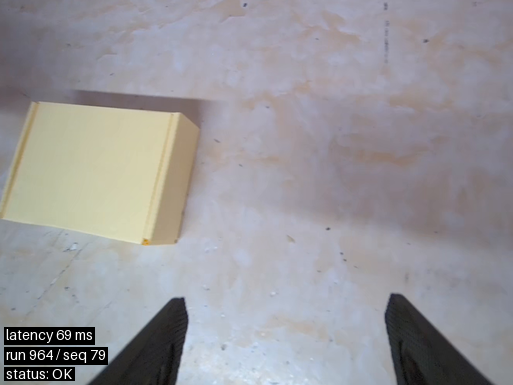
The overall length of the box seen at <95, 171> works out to 16 cm.
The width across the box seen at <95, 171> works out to 10 cm.
